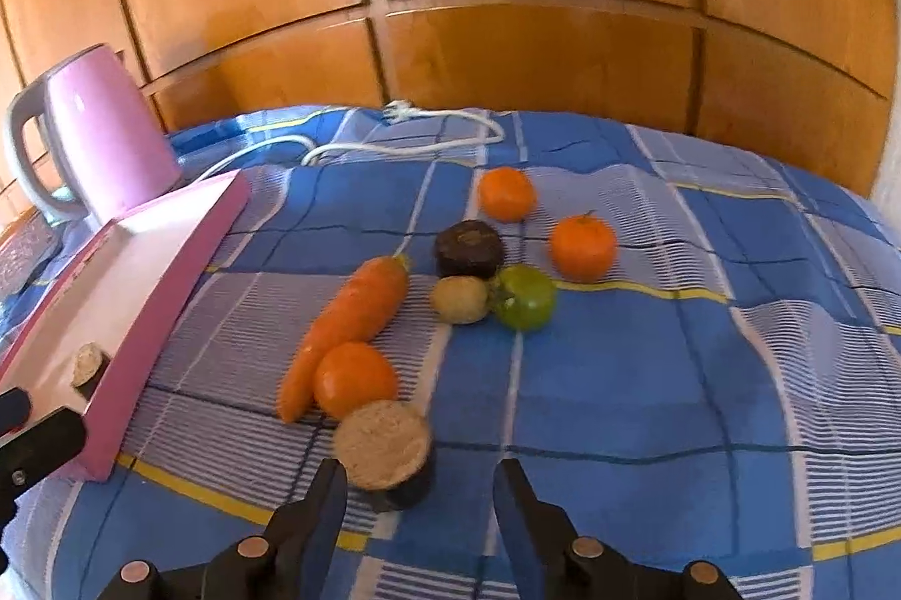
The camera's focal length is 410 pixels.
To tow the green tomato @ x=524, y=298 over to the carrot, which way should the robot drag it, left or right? left
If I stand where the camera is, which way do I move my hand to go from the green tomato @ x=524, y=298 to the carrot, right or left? left
